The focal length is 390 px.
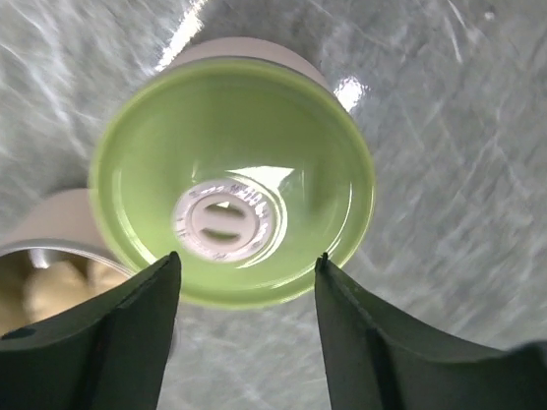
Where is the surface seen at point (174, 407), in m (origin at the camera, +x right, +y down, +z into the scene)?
(-0.096, 0.196, 0.361)

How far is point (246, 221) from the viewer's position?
0.542 feet

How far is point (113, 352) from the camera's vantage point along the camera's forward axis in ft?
0.267

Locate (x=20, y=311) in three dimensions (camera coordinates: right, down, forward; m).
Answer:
(-0.156, 0.065, 0.228)

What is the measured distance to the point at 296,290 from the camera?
0.184m

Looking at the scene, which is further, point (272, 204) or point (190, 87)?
point (272, 204)

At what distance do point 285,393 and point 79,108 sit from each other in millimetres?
294

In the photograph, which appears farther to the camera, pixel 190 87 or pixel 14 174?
pixel 14 174

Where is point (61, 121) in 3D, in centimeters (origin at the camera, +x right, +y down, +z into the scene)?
(-11.8, -4.7, 21.2)

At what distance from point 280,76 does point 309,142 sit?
0.087 ft

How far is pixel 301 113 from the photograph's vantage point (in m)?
0.141

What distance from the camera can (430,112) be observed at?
21.5 centimetres

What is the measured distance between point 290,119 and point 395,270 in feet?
0.568

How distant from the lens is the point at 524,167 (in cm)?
23.3

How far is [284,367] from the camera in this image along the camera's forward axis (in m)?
0.330

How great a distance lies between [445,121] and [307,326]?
18.0 centimetres

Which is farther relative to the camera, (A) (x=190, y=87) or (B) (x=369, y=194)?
(B) (x=369, y=194)

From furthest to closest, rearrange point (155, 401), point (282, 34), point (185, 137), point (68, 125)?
point (68, 125) → point (282, 34) → point (185, 137) → point (155, 401)

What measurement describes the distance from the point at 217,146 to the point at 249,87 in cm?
2.5

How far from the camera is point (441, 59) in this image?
0.657 feet

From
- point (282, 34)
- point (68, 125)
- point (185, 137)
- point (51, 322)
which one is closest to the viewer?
point (51, 322)

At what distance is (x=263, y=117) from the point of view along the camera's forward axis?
140mm

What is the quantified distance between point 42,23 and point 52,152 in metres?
0.070
